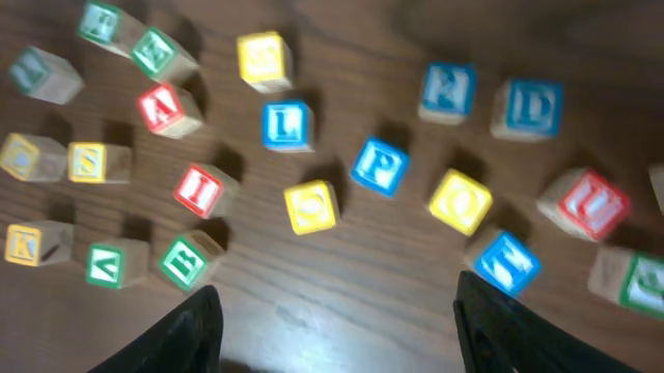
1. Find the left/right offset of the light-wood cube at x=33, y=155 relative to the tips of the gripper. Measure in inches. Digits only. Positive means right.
-9.3
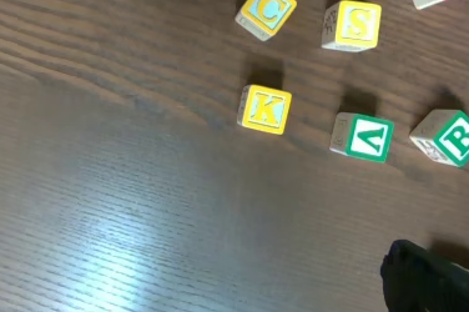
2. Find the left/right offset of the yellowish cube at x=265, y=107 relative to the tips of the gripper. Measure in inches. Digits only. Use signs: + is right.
2.4
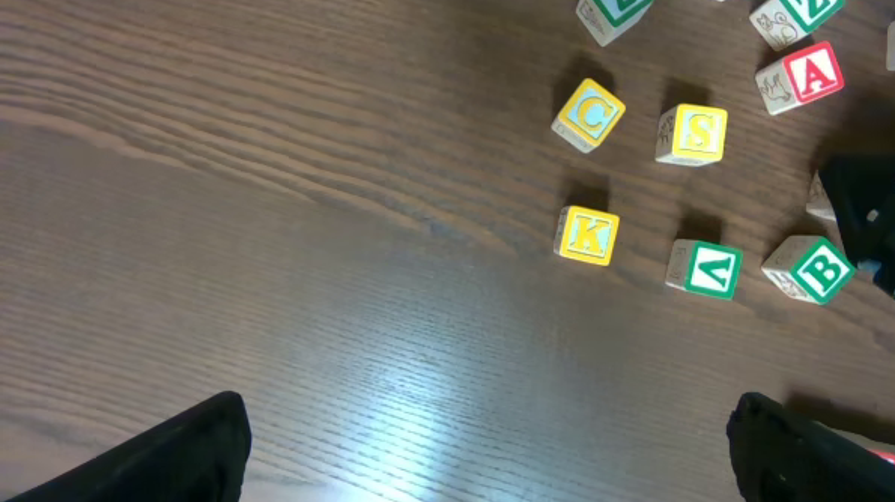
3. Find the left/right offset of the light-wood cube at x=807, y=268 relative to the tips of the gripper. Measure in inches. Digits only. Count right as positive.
7.5
